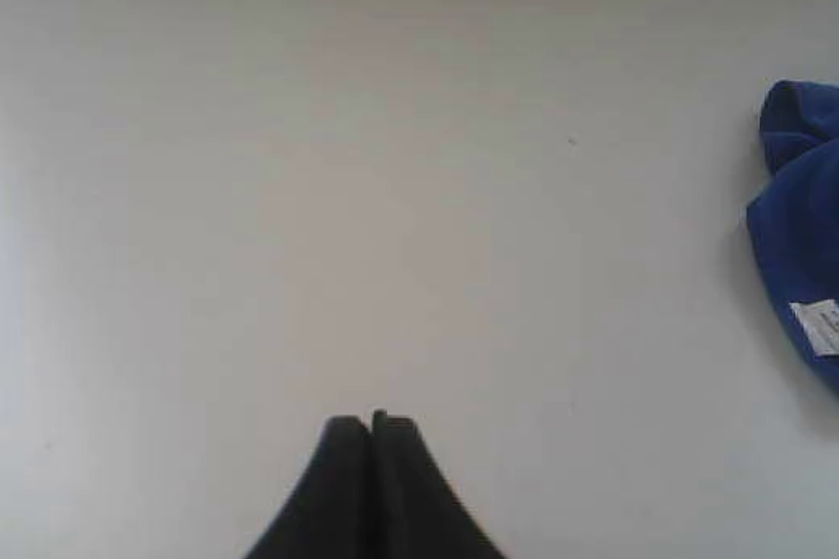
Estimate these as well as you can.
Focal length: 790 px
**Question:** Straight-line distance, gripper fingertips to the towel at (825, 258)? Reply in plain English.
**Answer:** Something like 26.4 cm.

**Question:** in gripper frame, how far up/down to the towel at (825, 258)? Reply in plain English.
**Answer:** Move 3.6 cm down.

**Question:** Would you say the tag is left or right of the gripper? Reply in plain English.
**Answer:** That's right.

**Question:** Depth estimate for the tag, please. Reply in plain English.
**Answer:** I'd estimate 29.2 cm.

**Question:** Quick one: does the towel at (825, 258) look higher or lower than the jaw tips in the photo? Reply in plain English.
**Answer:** The towel at (825, 258) is higher in the photo.

